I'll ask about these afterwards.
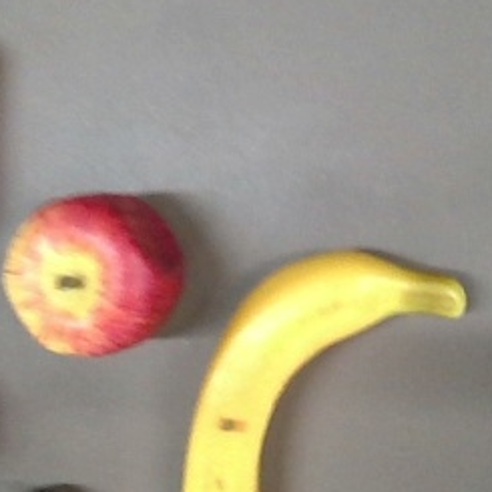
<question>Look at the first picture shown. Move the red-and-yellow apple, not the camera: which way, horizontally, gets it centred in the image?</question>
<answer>Right</answer>
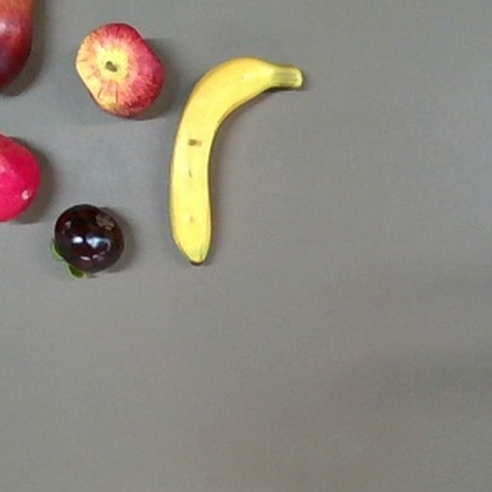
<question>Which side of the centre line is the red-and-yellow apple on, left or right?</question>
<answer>Left</answer>
